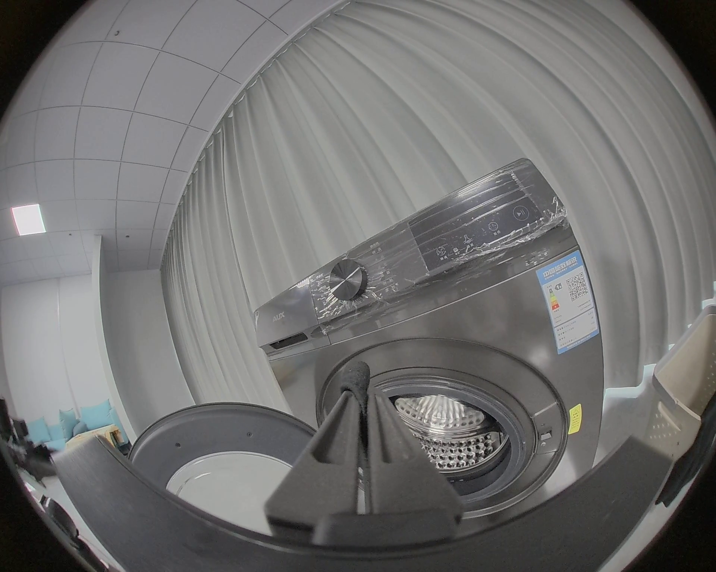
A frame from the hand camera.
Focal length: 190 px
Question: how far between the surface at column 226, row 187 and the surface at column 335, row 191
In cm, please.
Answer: 102.3

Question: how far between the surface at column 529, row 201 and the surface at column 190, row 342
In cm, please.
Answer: 312.6

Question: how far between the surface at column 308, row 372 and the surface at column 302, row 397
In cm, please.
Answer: 8.2

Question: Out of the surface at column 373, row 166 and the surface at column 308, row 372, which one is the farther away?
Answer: surface at column 373, row 166

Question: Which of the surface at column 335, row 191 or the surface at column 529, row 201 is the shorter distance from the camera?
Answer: surface at column 529, row 201

